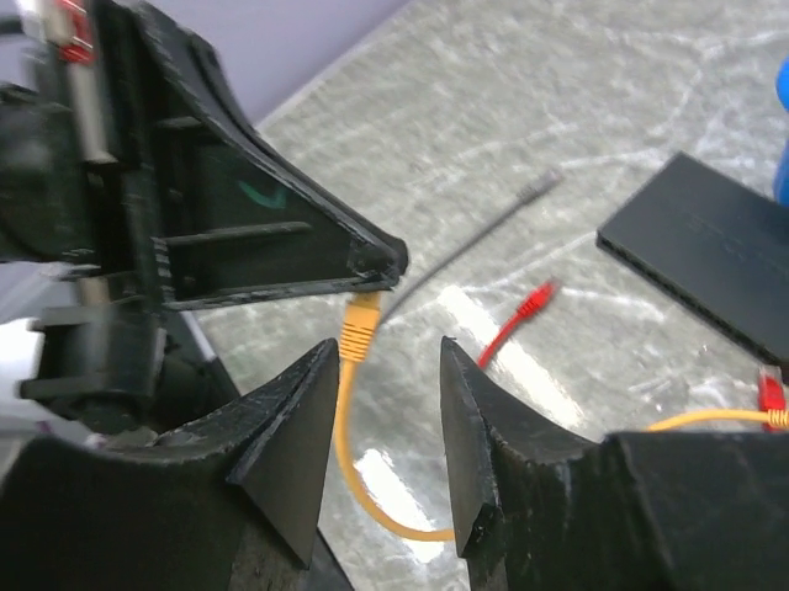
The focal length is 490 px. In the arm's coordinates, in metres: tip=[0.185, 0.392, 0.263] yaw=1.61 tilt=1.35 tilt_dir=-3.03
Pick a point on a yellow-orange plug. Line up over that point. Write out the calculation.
Yellow-orange plug: pixel (361, 323)
Going straight down, the gripper lands at: (495, 460)
Error right in the image: about -0.017 m
Error up in the image: about 0.021 m
Image right, in the arm's axes = (cos(yaw), sin(yaw)) = (cos(1.61), sin(1.61)) = (-0.039, 0.999)
Image up, in the arm's axes = (-sin(yaw), cos(yaw)) = (-0.999, -0.039)
Move = error right * image right + error up * image up = -0.017 * (-0.039, 0.999) + 0.021 * (-0.999, -0.039) = (-0.020, -0.018) m
New position = tip + move = (0.185, 0.392) + (-0.020, -0.018) = (0.165, 0.374) m
Length of the move = sqrt((-0.020)^2 + (-0.018)^2) = 0.027 m
Lined up before the move (within 0.02 m)? 0.027 >= 0.02, so no
